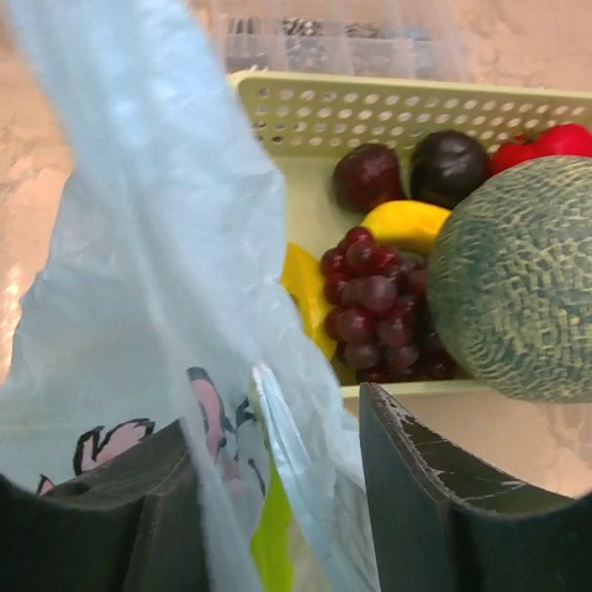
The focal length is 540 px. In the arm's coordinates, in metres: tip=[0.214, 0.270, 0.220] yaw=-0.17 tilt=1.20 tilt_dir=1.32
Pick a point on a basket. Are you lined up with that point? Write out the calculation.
Basket: pixel (318, 114)
Spot straight below the gripper: (241, 464)
Error right in the picture: about 0.039 m
Error up in the picture: about 0.231 m
Picture right, in the arm's axes = (cos(yaw), sin(yaw)) = (cos(-0.17), sin(-0.17)) = (0.986, -0.169)
Picture up, in the arm's axes = (-sin(yaw), cos(yaw)) = (0.169, 0.986)
Move = error right * picture right + error up * picture up = 0.039 * (0.986, -0.169) + 0.231 * (0.169, 0.986) = (0.077, 0.221) m
Goal = tip + move = (0.214, 0.270) + (0.077, 0.221) = (0.291, 0.491) m
Distance to move = sqrt(0.077^2 + 0.221^2) = 0.234 m
Lined up (within 0.02 m)? 0.234 >= 0.02, so no
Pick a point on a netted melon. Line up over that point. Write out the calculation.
Netted melon: pixel (561, 259)
Spot straight below the gripper: (241, 464)
Error right in the picture: about 0.109 m
Error up in the picture: about 0.063 m
Picture right, in the arm's axes = (cos(yaw), sin(yaw)) = (cos(-0.17), sin(-0.17)) = (0.986, -0.169)
Picture up, in the arm's axes = (-sin(yaw), cos(yaw)) = (0.169, 0.986)
Move = error right * picture right + error up * picture up = 0.109 * (0.986, -0.169) + 0.063 * (0.169, 0.986) = (0.118, 0.044) m
Goal = tip + move = (0.214, 0.270) + (0.118, 0.044) = (0.332, 0.314) m
Distance to move = sqrt(0.118^2 + 0.044^2) = 0.126 m
Already lined up (within 0.02 m)? 0.126 >= 0.02, so no
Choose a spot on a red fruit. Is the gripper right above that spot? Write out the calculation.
Red fruit: pixel (354, 317)
Spot straight below the gripper: (241, 464)
Error right in the picture: about 0.053 m
Error up in the picture: about 0.072 m
Picture right, in the arm's axes = (cos(yaw), sin(yaw)) = (cos(-0.17), sin(-0.17)) = (0.986, -0.169)
Picture up, in the arm's axes = (-sin(yaw), cos(yaw)) = (0.169, 0.986)
Move = error right * picture right + error up * picture up = 0.053 * (0.986, -0.169) + 0.072 * (0.169, 0.986) = (0.064, 0.062) m
Goal = tip + move = (0.214, 0.270) + (0.064, 0.062) = (0.278, 0.332) m
Distance to move = sqrt(0.064^2 + 0.062^2) = 0.089 m
Lined up (within 0.02 m)? 0.089 >= 0.02, so no
